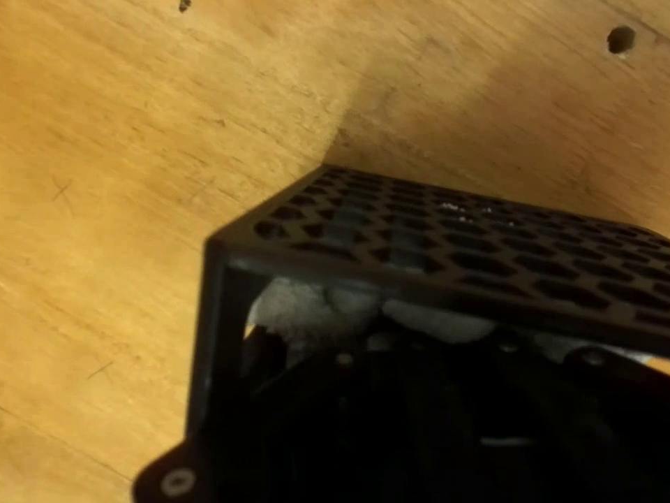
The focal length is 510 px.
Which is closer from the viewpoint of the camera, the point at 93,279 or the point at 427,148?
the point at 427,148

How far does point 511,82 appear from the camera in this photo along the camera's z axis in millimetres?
199

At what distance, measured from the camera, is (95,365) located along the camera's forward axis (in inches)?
10.29

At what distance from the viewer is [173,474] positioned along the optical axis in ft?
0.28

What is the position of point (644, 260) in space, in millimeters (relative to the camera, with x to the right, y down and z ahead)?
(90, 3, 148)

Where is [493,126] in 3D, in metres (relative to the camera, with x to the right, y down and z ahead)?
(0.064, -0.050, 0.204)

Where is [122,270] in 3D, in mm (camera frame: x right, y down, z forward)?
(-101, 9, 245)

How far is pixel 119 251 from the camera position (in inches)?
9.54

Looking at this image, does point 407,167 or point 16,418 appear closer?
point 407,167

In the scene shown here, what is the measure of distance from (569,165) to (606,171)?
0.01m

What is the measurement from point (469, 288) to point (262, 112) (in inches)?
5.78

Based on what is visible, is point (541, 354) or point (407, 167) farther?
point (407, 167)

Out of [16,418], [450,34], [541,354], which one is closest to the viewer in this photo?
[541,354]

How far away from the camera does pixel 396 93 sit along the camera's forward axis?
0.21 m

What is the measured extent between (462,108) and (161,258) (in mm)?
150

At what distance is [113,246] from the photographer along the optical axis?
0.24 m

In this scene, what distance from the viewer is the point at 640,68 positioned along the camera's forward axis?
7.54 inches

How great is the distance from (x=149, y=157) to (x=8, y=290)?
0.10m

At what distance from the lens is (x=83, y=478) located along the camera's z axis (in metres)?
0.28

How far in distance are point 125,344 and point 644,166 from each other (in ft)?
0.81

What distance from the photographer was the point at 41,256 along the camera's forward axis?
0.25 metres

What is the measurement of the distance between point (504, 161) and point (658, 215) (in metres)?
0.07

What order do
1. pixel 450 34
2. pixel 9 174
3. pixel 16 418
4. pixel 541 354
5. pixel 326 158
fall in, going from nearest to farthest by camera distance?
pixel 541 354
pixel 450 34
pixel 326 158
pixel 9 174
pixel 16 418
